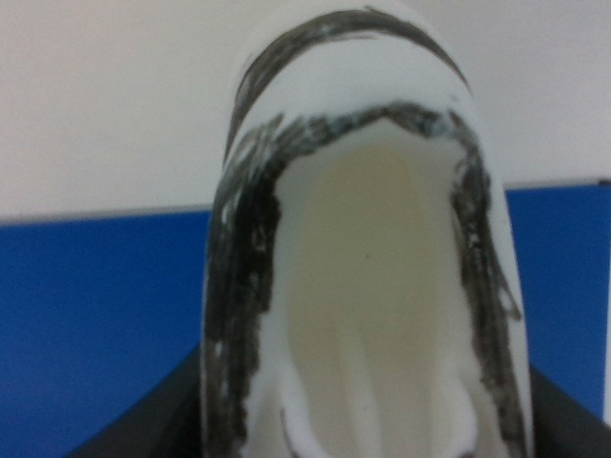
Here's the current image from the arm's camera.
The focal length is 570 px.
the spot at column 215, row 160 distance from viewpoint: 16.1 cm
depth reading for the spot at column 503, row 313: 14.7 cm
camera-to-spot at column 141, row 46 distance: 15.4 cm
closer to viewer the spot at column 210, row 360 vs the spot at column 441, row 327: the spot at column 441, row 327
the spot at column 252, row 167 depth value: 10.2 cm
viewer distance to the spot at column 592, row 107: 15.3 cm
